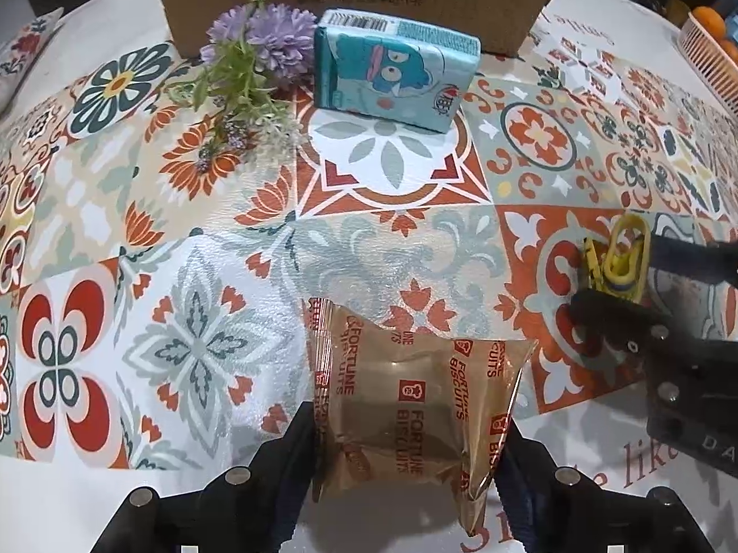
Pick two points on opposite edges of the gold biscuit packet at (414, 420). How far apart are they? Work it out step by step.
Actual size ≈ 5.5 cm
Edge pixels: (313, 400), (505, 439)
Size in pixels = √((505 − 313)² + (439 − 400)²) = 196 px
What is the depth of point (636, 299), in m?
0.125
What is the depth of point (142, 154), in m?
0.136
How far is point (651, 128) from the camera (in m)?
0.205
